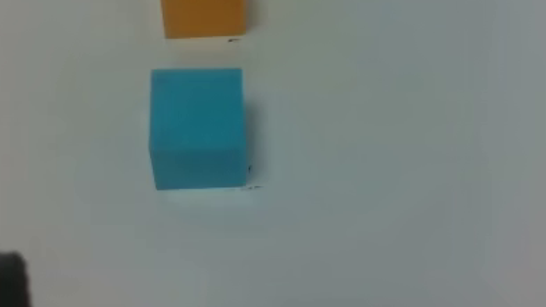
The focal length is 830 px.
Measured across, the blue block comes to 4.0 cm.
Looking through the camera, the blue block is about 36.0 cm away.
